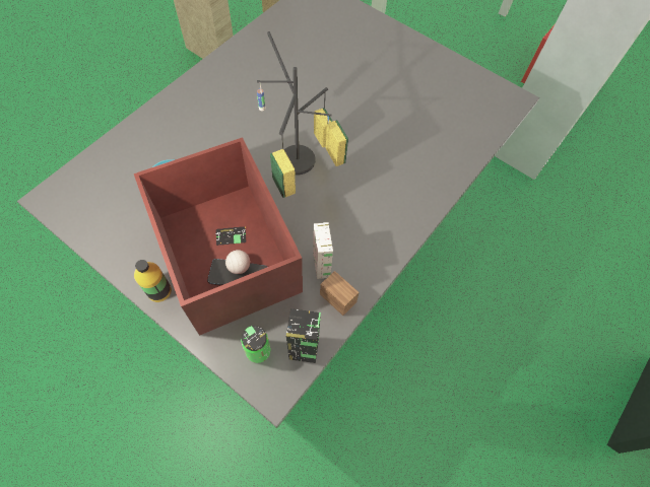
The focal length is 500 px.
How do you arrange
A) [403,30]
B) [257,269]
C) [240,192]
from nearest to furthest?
[257,269], [240,192], [403,30]

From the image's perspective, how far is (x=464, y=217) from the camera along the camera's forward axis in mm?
2317

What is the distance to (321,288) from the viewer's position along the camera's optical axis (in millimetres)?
1354

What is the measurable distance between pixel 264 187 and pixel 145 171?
12.32 inches

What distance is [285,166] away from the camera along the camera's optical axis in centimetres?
128.1

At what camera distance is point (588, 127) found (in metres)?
2.592

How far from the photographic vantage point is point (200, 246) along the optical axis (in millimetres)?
1456

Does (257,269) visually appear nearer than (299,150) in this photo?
Yes

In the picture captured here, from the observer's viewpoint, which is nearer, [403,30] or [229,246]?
[229,246]

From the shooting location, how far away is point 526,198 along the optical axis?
93.59 inches

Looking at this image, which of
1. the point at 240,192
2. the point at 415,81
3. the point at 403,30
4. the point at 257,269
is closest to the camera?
the point at 257,269

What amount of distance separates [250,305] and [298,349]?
0.623 feet

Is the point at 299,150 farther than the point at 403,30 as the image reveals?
No

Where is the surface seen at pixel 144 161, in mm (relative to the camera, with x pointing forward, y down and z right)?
(1590, -258, -570)

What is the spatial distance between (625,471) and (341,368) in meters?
1.093

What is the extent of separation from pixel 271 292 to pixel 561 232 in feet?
5.173

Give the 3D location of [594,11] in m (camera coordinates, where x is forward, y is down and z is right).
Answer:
(1.708, -0.787, 0.915)

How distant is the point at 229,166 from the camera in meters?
1.434

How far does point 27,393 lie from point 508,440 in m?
1.811

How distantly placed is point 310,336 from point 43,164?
1895 millimetres

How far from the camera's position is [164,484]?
177.1 cm

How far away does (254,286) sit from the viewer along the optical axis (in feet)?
4.025

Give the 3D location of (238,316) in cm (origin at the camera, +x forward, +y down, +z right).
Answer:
(134.0, 19.3, -23.1)
